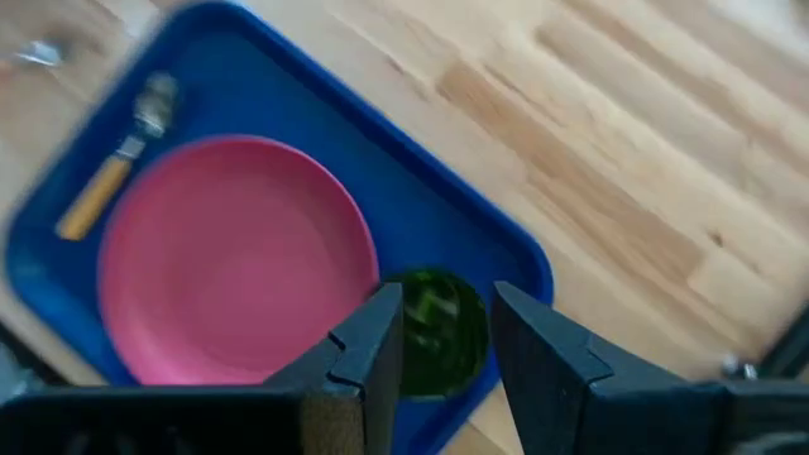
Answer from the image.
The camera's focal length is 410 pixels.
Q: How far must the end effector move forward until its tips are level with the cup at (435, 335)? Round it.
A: 0.19 m
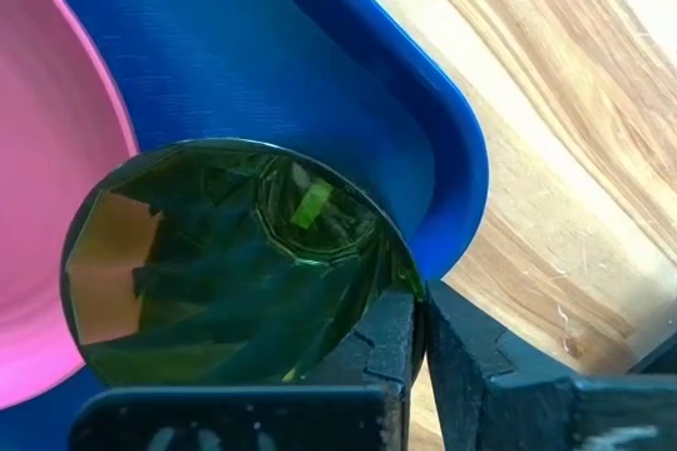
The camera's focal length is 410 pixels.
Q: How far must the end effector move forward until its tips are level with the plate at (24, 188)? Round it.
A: 0.09 m
